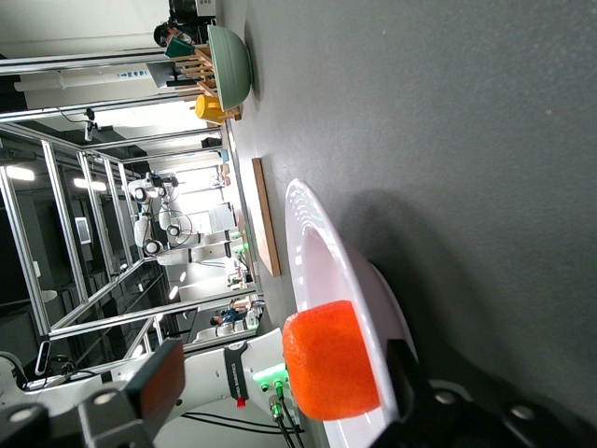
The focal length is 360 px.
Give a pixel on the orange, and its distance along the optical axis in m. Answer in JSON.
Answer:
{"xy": [331, 358], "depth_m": 0.187}

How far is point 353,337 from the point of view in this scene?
19.0 centimetres

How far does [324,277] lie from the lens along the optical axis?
27.1cm

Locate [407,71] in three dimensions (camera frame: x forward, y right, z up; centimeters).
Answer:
(14.4, 4.2, 6.2)

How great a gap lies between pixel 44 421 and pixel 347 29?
20.9 cm

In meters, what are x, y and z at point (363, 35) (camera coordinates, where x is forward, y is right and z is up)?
(0.175, 0.030, 0.092)

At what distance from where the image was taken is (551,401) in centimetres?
10.2

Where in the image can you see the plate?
[317,243]

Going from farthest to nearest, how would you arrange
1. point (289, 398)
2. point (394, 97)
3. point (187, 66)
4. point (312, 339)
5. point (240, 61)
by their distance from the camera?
point (187, 66) > point (289, 398) > point (240, 61) > point (312, 339) > point (394, 97)

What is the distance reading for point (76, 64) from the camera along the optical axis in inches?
51.72

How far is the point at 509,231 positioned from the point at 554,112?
0.035 metres

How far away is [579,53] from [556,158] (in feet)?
0.075

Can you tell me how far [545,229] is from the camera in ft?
0.306

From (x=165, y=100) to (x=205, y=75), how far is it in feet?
3.608

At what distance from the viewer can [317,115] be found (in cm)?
27.5

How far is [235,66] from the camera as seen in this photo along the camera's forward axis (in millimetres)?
556

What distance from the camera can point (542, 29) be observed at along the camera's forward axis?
0.275ft

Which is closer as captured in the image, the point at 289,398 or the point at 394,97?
the point at 394,97

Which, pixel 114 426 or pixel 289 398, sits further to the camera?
pixel 289 398
